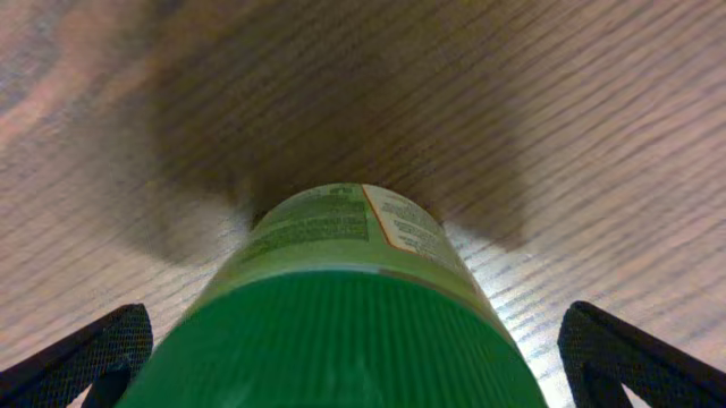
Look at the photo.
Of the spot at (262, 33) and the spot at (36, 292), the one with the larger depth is the spot at (36, 292).
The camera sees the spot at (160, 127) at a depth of 107 millimeters.
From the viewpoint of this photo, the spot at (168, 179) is 111 millimeters away.
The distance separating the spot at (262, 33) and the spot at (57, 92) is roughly 62 millimeters.
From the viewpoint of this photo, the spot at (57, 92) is 105 millimeters away.
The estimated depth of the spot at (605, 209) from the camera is 112 millimeters.
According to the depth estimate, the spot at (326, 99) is 104 millimeters from the camera.
